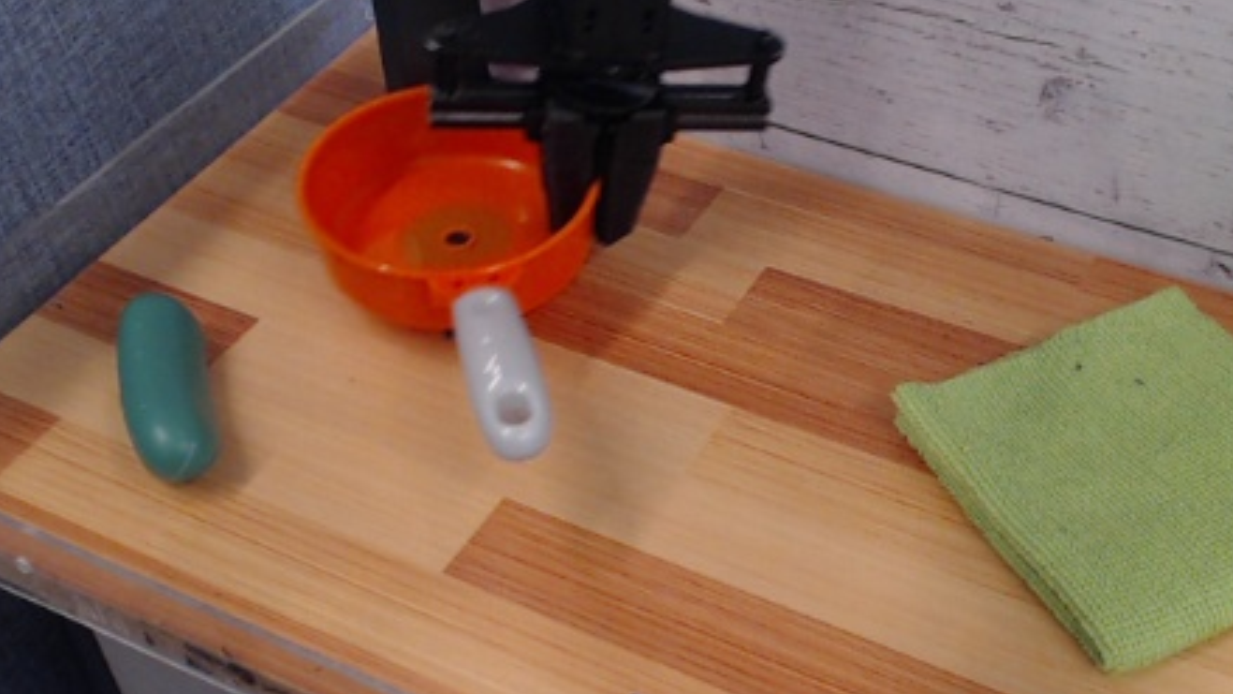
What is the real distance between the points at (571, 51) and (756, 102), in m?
0.06
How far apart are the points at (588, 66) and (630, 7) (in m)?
0.02
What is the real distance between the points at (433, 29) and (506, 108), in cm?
3.1
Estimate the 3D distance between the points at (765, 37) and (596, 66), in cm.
5.5
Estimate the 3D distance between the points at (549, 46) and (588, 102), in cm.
2.3
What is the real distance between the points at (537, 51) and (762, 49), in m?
0.07
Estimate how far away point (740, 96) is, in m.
0.51
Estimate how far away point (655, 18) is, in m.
0.47
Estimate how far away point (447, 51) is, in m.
0.47
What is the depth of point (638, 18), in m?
0.47
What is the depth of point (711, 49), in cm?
48.9
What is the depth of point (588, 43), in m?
0.47
